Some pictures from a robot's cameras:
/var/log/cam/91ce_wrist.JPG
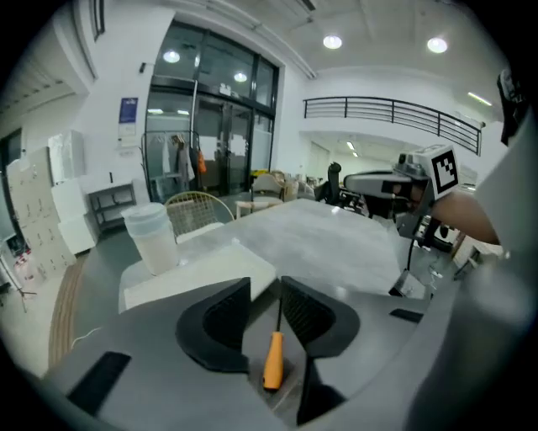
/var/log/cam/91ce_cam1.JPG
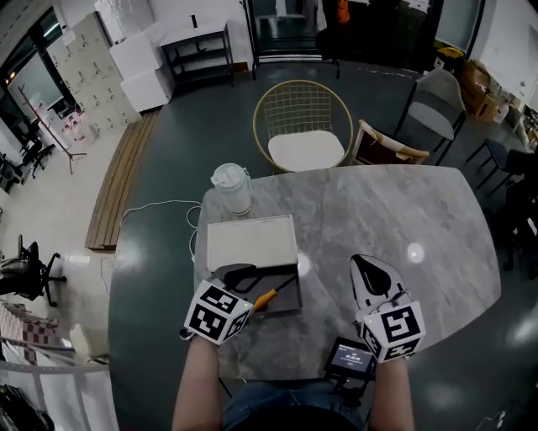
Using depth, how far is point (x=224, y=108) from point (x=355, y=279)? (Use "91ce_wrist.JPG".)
Estimated: 12.1 ft.

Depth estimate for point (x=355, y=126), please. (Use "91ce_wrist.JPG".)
Looks like 10.0 ft.

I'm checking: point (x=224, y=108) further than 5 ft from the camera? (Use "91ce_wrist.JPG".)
Yes

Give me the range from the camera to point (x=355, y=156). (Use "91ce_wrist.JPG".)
Maybe 17.0 ft.

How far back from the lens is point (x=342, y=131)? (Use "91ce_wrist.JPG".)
It's 11.0 ft away.

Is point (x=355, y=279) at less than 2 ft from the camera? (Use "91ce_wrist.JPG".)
Yes

